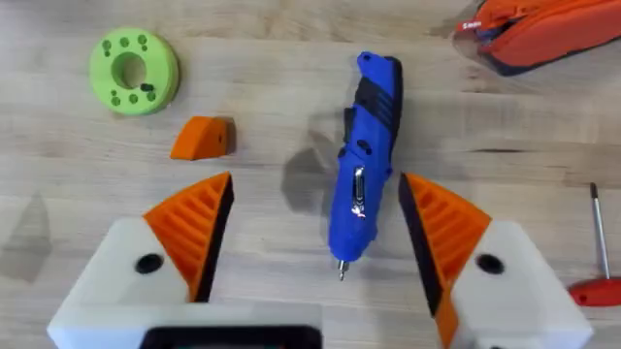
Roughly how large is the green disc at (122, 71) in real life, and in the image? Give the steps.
True size ≈ 9.0 cm
Edge pixels: (89, 71), (178, 71)
Size in the image = 178 − 89 = 89 px
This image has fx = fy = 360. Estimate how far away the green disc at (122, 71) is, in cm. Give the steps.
Depth = focal length × true size / size in the image = 360 × 9.0 / 89 = 36.4 cm
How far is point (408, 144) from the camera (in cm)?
37.3
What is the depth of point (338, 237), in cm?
34.5
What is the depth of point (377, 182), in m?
0.34
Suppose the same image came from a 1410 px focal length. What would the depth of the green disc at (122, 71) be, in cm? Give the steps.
Depth = focal length × true size / size in the image = 1410 × 9.0 / 89 = 142.6 cm
